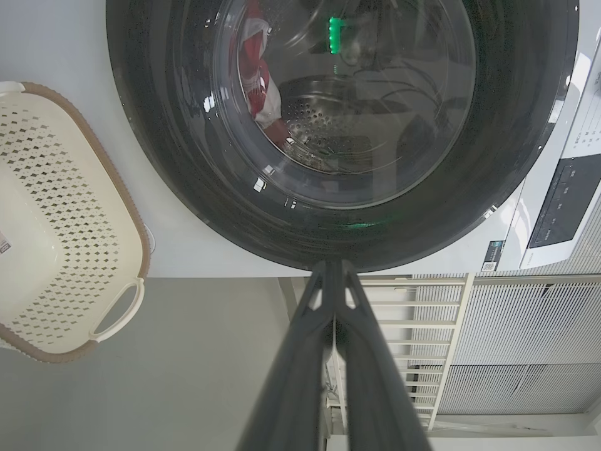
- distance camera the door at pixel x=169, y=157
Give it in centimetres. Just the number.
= 41.3
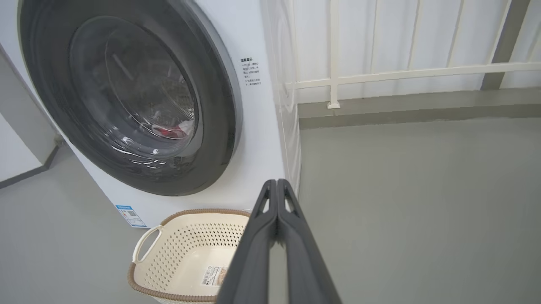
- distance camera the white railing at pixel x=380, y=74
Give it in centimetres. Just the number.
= 116.9
